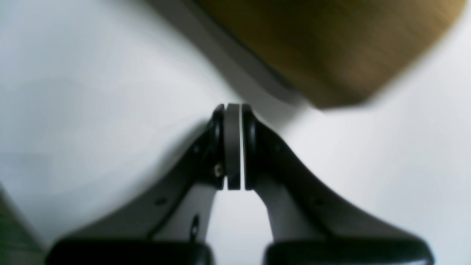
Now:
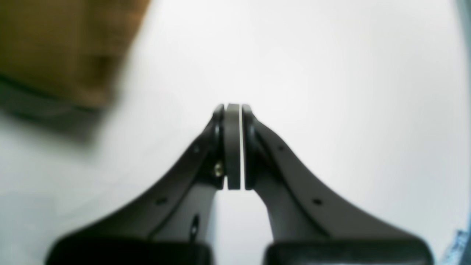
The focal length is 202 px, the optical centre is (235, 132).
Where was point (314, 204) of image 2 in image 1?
on the gripper
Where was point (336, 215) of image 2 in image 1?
on the gripper
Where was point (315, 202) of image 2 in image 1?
on the gripper
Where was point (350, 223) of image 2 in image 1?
on the gripper
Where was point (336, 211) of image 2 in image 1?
on the gripper
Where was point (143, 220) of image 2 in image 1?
on the gripper
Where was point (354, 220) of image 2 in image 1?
on the gripper
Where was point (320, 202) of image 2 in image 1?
on the gripper
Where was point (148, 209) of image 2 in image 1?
on the gripper
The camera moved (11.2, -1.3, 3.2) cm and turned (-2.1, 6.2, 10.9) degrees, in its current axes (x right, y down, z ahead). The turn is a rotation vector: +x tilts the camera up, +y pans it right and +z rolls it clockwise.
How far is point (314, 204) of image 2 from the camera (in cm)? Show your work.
Same point in image 1: it moves with the camera, so can't triangulate
Depth by eye ≈ 5.6 cm
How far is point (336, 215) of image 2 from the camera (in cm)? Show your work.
Same point in image 1: it moves with the camera, so can't triangulate
Depth by eye ≈ 5.3 cm
